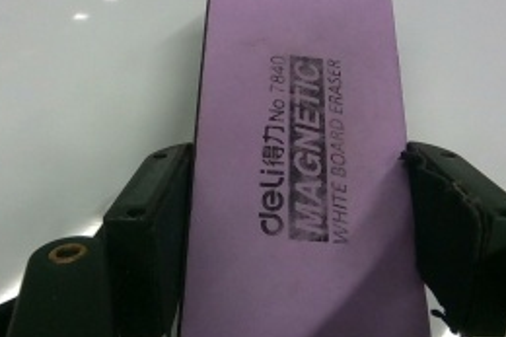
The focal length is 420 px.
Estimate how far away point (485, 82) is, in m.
0.145
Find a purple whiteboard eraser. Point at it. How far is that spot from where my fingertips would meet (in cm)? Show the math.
Where the fingertips would meet: at (296, 169), depth ≈ 11.2 cm
Purple whiteboard eraser: at (306, 310), depth ≈ 7.8 cm
Forward = object depth - fingertip depth = 7.8 - 11.2 = -3.4 cm
Right of the fingertips ≈ -0.1 cm
Down from the fingertips ≈ 2.6 cm
Straight-line distance = √(forward² + right² + down²) = √((-3.4)² + (-0.1)² + 2.6²) = 4.3 cm
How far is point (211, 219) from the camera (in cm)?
8.3
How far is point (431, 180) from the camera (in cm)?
8.1
